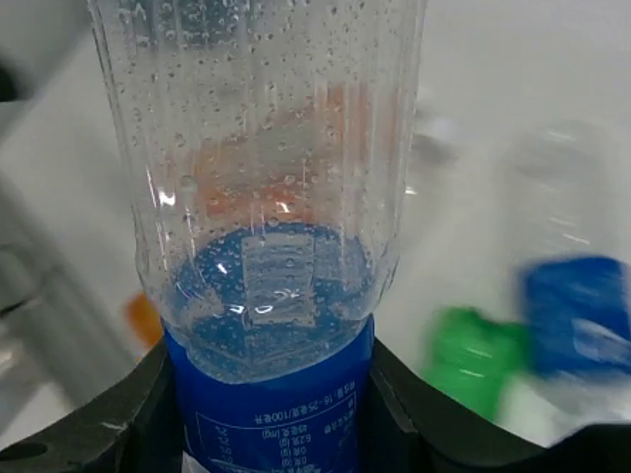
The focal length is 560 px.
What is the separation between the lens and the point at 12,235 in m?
0.635

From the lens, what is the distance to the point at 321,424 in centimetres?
10.5

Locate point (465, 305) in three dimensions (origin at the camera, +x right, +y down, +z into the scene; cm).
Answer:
(10.8, 5.0, 40.9)

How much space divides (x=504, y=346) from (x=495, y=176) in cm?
14.5

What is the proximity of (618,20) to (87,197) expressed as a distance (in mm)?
528

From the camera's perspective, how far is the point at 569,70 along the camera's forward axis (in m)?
0.452

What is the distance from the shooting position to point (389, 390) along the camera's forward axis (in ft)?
0.331

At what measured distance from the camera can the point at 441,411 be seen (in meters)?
0.090

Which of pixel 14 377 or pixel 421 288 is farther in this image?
pixel 14 377

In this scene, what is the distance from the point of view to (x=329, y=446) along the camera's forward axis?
10.9cm

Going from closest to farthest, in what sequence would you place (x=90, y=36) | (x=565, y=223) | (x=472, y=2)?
(x=565, y=223) < (x=472, y=2) < (x=90, y=36)

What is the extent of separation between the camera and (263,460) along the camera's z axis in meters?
0.105

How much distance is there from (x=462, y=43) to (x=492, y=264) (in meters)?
0.206

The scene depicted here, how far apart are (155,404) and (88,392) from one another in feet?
1.550

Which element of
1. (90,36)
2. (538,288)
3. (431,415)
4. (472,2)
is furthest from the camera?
(90,36)

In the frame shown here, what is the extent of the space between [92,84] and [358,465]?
66.8 cm

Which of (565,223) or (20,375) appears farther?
(20,375)

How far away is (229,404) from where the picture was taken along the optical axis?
0.101 meters

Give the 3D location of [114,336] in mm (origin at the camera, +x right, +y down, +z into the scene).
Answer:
(-195, 97, 523)

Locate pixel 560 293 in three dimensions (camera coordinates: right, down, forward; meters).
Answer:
(0.144, 0.034, 0.336)

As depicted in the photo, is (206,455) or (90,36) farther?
(90,36)

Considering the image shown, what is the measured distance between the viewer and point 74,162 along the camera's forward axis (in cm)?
63.7
